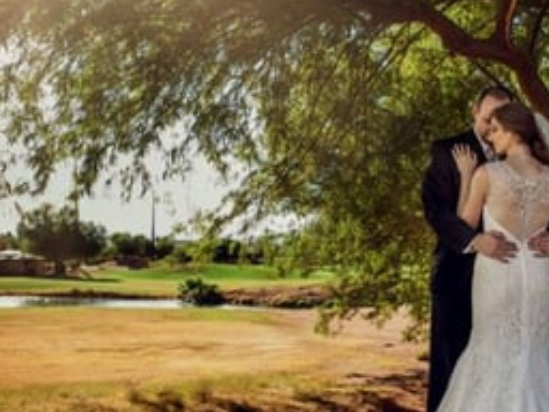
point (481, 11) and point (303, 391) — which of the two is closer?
point (303, 391)

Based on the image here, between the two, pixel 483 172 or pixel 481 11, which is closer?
pixel 483 172

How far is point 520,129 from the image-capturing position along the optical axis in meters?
5.12

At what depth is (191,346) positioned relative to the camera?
705 inches

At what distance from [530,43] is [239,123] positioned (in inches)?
223

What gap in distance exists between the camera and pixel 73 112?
11.3 meters

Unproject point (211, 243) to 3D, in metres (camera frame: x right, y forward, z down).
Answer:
(-1.04, 13.11, 0.64)

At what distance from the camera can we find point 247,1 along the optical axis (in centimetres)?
1061

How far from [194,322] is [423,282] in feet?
35.9

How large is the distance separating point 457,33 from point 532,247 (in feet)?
21.2

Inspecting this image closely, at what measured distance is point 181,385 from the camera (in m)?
11.7

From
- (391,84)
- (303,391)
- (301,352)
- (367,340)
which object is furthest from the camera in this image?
(367,340)

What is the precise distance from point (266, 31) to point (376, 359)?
911 centimetres

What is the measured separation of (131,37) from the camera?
10620 mm

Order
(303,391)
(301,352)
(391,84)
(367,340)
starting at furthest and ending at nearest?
(367,340), (301,352), (391,84), (303,391)

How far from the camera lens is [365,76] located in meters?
12.4

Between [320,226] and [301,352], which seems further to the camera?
[301,352]

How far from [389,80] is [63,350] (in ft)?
30.0

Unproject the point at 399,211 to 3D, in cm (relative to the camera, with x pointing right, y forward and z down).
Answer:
(223, 1322, 10)

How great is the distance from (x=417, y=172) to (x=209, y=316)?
1476 centimetres

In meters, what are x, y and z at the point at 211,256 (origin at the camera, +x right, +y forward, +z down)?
(-1.04, 13.17, 0.86)

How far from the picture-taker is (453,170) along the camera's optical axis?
5.75 m

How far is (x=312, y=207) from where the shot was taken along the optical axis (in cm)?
1304
